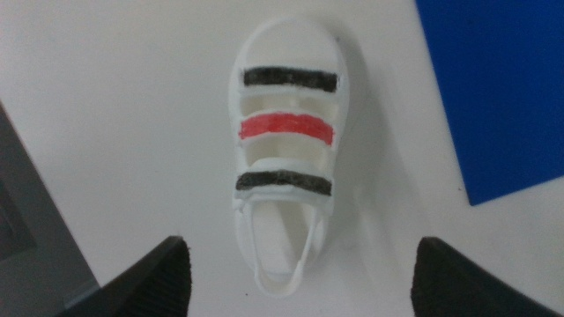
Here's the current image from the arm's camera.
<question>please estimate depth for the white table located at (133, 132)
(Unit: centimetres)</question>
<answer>20.8 cm.</answer>
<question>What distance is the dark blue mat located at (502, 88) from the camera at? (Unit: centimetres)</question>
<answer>19.7 cm.</answer>
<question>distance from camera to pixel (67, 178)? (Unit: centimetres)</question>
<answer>21.4 cm.</answer>
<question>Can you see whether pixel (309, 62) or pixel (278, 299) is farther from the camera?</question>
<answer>Pixel (278, 299).</answer>
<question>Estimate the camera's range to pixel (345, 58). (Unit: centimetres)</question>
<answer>19.6 cm.</answer>
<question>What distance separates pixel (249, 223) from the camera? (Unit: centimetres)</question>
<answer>15.5 cm.</answer>
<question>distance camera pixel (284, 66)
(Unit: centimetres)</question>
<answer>15.3 cm.</answer>
